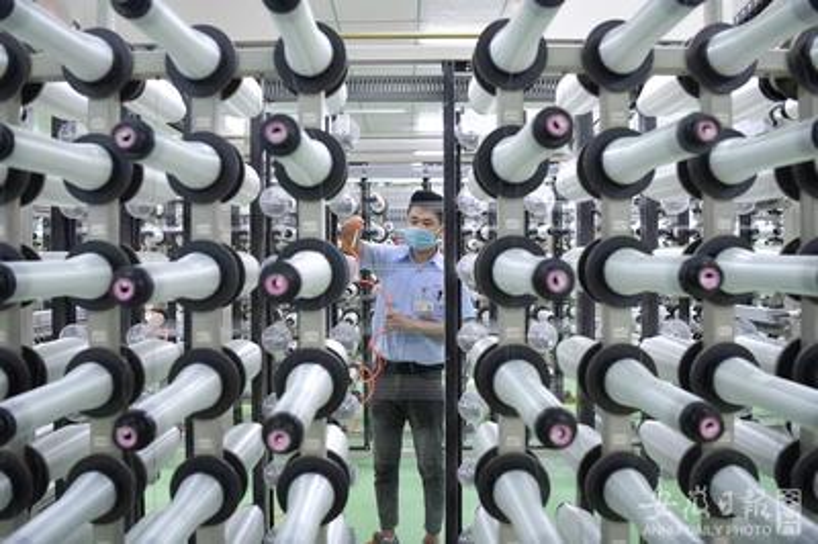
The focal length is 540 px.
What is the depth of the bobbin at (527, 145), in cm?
115.1
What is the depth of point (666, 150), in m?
1.095
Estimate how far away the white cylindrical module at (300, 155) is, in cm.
115.1
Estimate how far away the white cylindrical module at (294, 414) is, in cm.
115.1
